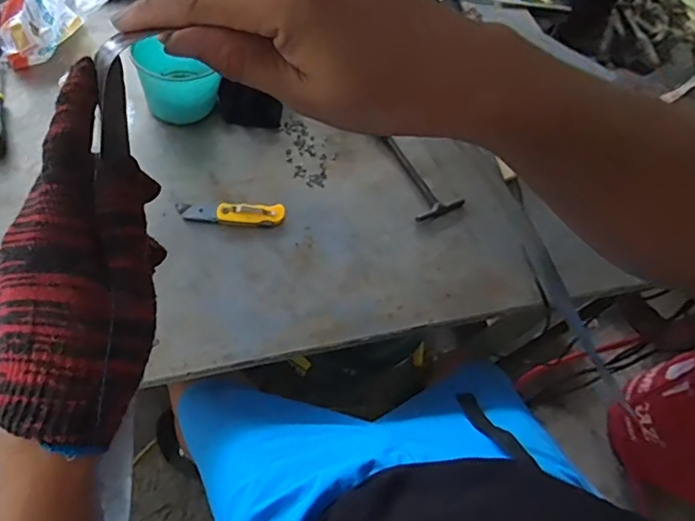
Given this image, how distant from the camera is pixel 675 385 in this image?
1384mm

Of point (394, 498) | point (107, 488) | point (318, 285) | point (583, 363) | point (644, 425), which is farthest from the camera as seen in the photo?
point (583, 363)

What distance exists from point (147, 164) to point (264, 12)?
0.584 metres

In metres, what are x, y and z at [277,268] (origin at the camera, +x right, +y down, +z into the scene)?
(-0.095, 0.010, 0.750)

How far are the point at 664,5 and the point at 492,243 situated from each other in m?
1.962

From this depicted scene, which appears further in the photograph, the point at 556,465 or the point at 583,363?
the point at 583,363

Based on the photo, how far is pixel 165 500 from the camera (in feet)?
4.170

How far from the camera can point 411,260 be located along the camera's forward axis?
0.797 metres

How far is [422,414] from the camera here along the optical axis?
0.747 m

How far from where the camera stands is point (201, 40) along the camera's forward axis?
0.234 metres

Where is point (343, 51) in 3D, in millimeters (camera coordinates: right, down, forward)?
(-3, -84, 227)

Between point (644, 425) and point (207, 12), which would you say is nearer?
point (207, 12)

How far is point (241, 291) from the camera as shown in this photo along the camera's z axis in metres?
0.721

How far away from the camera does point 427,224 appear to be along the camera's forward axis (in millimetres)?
826

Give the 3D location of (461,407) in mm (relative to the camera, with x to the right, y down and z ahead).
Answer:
(130, 175, 758)

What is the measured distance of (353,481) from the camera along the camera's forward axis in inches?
23.24

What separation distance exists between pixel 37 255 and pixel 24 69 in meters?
0.728

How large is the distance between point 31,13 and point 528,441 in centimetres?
89.1

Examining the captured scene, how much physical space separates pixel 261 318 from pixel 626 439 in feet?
3.751

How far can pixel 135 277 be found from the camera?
0.250m

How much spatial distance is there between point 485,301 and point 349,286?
0.177 m

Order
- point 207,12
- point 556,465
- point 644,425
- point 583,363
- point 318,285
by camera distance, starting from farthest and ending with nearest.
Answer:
1. point 583,363
2. point 644,425
3. point 318,285
4. point 556,465
5. point 207,12

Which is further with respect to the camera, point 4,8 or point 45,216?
point 4,8
